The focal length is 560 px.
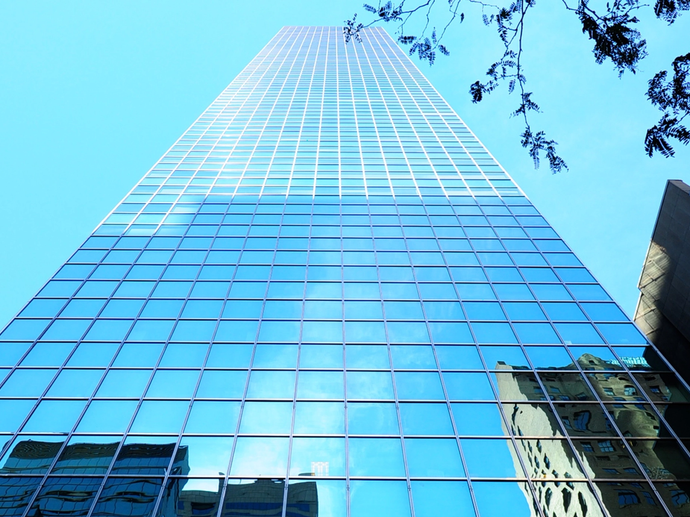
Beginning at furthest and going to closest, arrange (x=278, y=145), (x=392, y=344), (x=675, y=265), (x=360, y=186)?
(x=278, y=145)
(x=360, y=186)
(x=675, y=265)
(x=392, y=344)

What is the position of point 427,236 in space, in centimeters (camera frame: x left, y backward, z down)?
(-441, -3002, -120)

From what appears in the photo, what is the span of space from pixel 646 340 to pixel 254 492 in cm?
1598

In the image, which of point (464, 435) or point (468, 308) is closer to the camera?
point (464, 435)

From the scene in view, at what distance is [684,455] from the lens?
17.0 m

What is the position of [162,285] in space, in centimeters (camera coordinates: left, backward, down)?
(838, -2530, 121)

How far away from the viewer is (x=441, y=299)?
2436 cm

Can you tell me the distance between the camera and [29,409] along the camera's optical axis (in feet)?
58.9

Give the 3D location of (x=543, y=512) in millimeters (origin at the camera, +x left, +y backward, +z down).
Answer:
(-5245, -14901, 6718)

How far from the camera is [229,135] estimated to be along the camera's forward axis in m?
46.2

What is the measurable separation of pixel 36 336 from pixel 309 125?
32.1 meters

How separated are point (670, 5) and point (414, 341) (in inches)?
603

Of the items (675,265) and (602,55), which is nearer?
(602,55)

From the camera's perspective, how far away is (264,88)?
62768mm

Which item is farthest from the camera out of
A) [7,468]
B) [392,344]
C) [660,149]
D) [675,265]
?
[675,265]

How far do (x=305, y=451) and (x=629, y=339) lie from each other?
44.5ft

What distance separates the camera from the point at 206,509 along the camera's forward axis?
14.8 meters

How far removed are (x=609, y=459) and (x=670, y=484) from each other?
1.61 m

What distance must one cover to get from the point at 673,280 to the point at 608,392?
35.5 feet

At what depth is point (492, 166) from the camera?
130 ft

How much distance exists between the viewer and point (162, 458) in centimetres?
1637

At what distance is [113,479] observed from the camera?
15493 mm

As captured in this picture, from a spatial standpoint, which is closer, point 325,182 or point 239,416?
point 239,416
